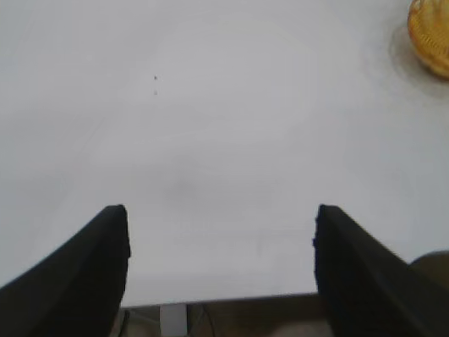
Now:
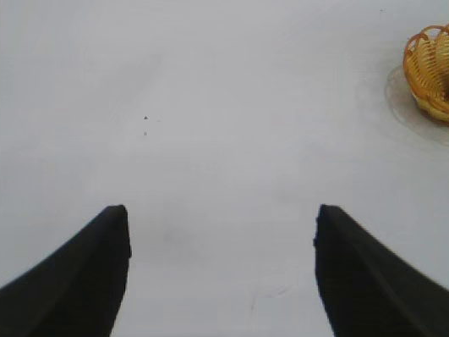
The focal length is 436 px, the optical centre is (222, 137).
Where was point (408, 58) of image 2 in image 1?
[413, 17]
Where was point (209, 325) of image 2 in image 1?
[218, 265]
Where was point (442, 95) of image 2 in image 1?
[445, 52]
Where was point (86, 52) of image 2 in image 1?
[95, 6]
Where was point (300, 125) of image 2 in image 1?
[305, 81]
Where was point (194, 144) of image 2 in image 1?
[203, 99]
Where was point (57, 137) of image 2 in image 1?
[69, 91]
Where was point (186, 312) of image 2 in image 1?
[196, 253]
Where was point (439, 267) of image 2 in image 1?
[432, 215]
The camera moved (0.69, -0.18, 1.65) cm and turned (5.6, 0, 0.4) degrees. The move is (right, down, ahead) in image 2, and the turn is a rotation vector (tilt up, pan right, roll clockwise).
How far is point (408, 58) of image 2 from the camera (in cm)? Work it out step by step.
Match in image 1: (413, 17)
Lens distortion: small
Without the rotation = (413, 17) rotated by (-5.6, 0, -0.4) degrees = (408, 60)
Parallax in y = 60 − 58 = 2 px, too small to triangulate
Depth ≈ 40.7 cm
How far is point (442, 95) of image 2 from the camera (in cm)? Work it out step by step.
Match in image 1: (445, 52)
Lens distortion: small
Without the rotation = (445, 52) rotated by (-5.6, 0, -0.4) degrees = (441, 94)
Parallax in x = 441 − 442 = -1 px, too small to triangulate
Depth ≈ 42.1 cm
